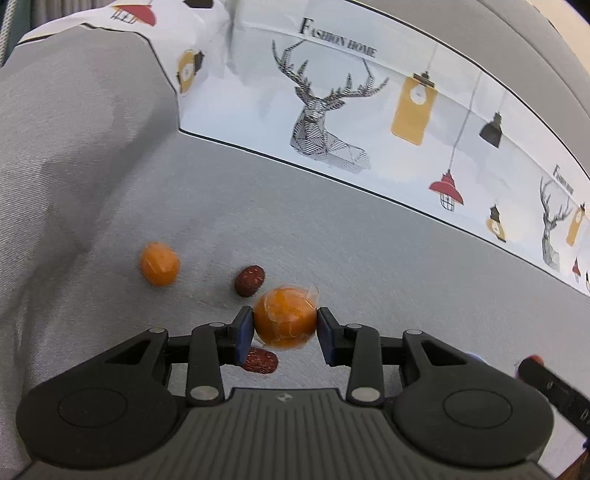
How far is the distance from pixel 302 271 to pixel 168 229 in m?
0.144

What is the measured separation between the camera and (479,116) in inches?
14.21

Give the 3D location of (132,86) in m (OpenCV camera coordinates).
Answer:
(-0.148, -0.154, 0.198)

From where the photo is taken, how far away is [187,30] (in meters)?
0.254

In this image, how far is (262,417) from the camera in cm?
5.3

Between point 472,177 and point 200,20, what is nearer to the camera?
point 200,20

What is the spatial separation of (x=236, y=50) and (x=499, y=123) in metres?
0.484

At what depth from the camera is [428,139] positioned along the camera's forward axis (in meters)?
0.393

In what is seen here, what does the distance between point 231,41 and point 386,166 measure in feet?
1.047

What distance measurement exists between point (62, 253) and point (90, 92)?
0.136 meters

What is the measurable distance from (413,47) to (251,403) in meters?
0.494

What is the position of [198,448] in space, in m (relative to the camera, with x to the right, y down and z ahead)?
(-0.018, 0.040, 0.042)

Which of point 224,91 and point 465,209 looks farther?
point 465,209

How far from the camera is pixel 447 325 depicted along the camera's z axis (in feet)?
0.948

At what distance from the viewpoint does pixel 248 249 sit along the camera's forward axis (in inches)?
10.86

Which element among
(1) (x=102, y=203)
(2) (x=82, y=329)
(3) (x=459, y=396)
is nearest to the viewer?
(3) (x=459, y=396)

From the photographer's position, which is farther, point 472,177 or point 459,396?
point 472,177

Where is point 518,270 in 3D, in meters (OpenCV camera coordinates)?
(0.438, 0.043, 0.381)

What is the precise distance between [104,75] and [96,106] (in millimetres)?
37

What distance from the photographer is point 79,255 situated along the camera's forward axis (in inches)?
7.95

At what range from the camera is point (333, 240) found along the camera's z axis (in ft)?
1.011

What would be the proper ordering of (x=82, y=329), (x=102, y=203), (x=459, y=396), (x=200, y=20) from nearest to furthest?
(x=459, y=396) → (x=82, y=329) → (x=102, y=203) → (x=200, y=20)

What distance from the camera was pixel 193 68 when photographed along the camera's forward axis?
29.3 cm
